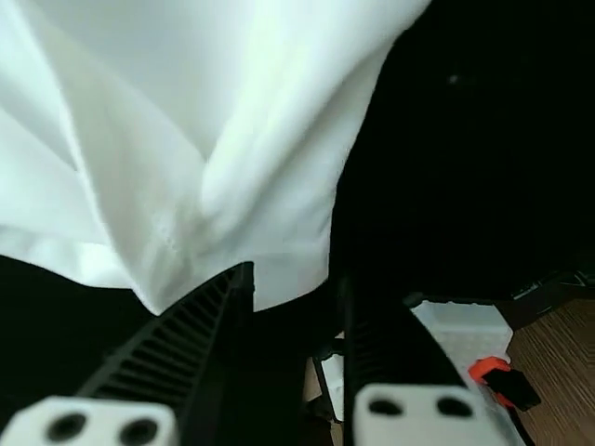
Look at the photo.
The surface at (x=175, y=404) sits ninety-eight millimetres from the camera.
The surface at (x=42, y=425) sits eighty-four millimetres from the camera.
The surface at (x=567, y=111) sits one hundred twenty-five millimetres from the camera.
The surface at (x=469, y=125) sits one hundred twenty-five millimetres from the camera.
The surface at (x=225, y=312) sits one hundred thirty-three millimetres from the camera.
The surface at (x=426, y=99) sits one hundred twenty millimetres from the camera.
